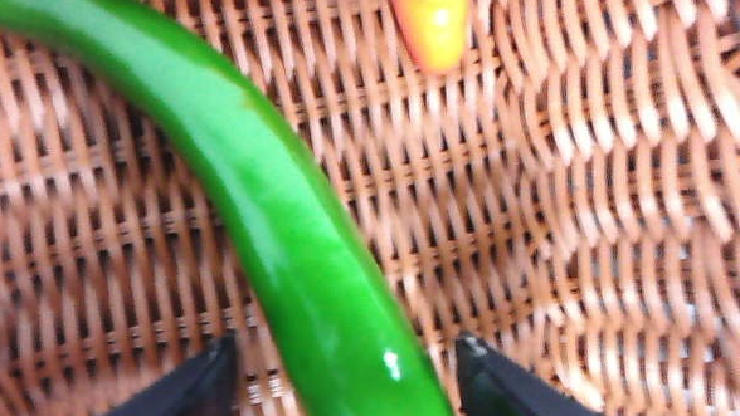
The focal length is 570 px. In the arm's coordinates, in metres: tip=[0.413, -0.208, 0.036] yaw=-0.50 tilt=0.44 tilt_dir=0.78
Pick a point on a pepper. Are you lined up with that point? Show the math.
Pepper: pixel (298, 263)
Going straight down, the gripper lands at: (346, 352)
Offset right in the picture ≈ -0.012 m
Offset up in the picture ≈ 0.020 m
Picture right, in the arm's axes = (cos(yaw), sin(yaw)) = (cos(-0.50), sin(-0.50)) = (0.878, -0.479)
Picture up, in the arm's axes = (-sin(yaw), cos(yaw)) = (0.479, 0.878)
Move = offset right × picture right + offset up × picture up = -0.012 × (0.878, -0.479) + 0.020 × (0.479, 0.878) = (-0.001, 0.023) m
New position = tip + move = (0.413, -0.208) + (-0.001, 0.023) = (0.412, -0.185) m
Distance to move = √((-0.001)² + 0.023²) = 0.023 m
Lined up (within 0.02 m)? 0.023 ≥ 0.02, so no
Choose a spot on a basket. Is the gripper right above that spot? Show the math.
Basket: pixel (590, 186)
Going straight down, the gripper lands at: (346, 352)
Offset right in the picture ≈ 0.058 m
Offset up in the picture ≈ 0.038 m
Picture right, in the arm's axes = (cos(yaw), sin(yaw)) = (cos(-0.50), sin(-0.50)) = (0.878, -0.479)
Picture up, in the arm's axes = (-sin(yaw), cos(yaw)) = (0.479, 0.878)
Move = offset right × picture right + offset up × picture up = 0.058 × (0.878, -0.479) + 0.038 × (0.479, 0.878) = (0.069, 0.006) m
New position = tip + move = (0.413, -0.208) + (0.069, 0.006) = (0.482, -0.202) m
Distance to move = √(0.069² + 0.006²) = 0.069 m
Lined up (within 0.02 m)? 0.069 ≥ 0.02, so no
